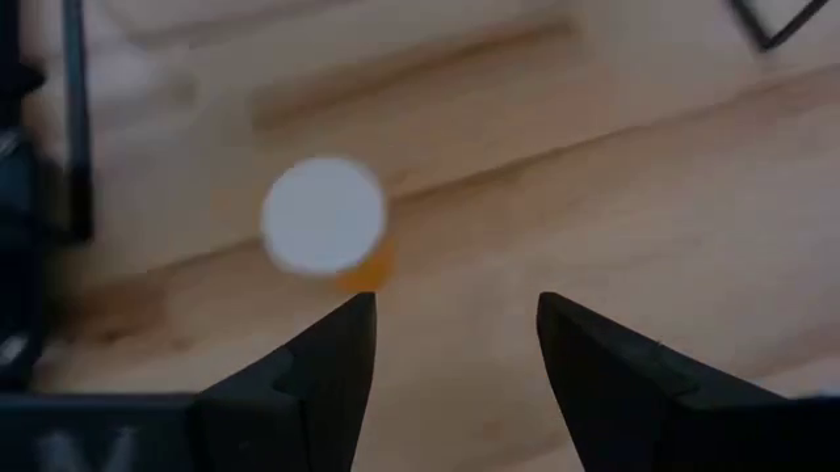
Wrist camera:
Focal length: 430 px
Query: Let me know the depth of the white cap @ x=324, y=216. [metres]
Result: About 0.154 m from the camera.
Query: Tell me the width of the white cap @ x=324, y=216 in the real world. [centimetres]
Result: The white cap @ x=324, y=216: about 4.6 cm.
